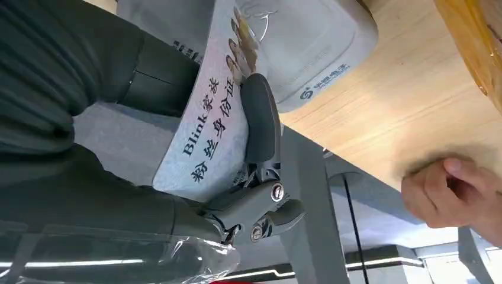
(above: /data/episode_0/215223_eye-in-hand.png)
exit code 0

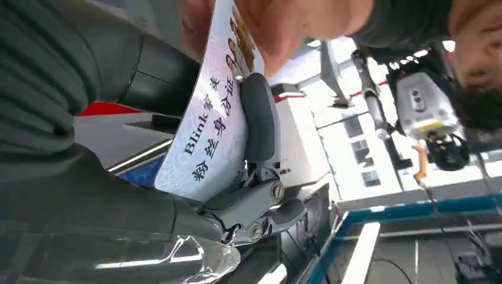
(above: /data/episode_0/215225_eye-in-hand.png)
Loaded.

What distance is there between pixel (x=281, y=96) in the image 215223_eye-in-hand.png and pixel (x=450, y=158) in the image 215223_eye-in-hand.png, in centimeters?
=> ~28.1 cm.
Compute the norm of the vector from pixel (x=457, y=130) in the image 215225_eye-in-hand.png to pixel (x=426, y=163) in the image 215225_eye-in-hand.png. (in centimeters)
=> ~26.3 cm.
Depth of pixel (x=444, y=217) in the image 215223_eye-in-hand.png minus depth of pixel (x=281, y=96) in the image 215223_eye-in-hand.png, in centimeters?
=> ~17.7 cm.
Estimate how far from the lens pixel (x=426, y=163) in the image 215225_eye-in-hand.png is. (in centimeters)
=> ~158.0 cm.
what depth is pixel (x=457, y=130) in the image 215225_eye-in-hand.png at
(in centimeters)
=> ~155.2 cm.
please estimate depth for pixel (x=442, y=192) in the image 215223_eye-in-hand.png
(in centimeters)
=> ~32.9 cm.
